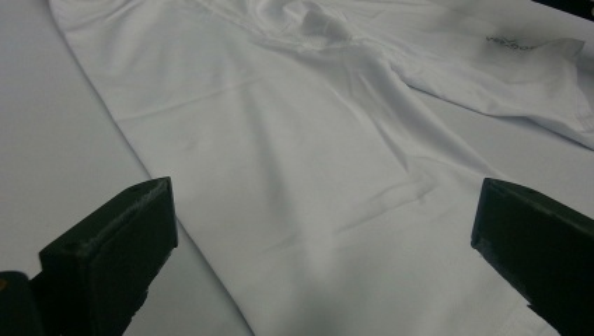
1. Quick one: depth of the surface at 381,53?
roughly 27.7 cm
2. Identify the one closer to the camera: the fabric at 294,161 or the surface at 492,153.
the fabric at 294,161
3. Does the camera see the surface at 241,125 from a shorter distance than the surface at 437,279?
no
4. Compute the norm of the vector from the surface at 381,53 to the fabric at 294,161.
roughly 15.3 cm
5. Identify the one closer to the camera: the surface at 390,242 or the surface at 342,48.
the surface at 390,242
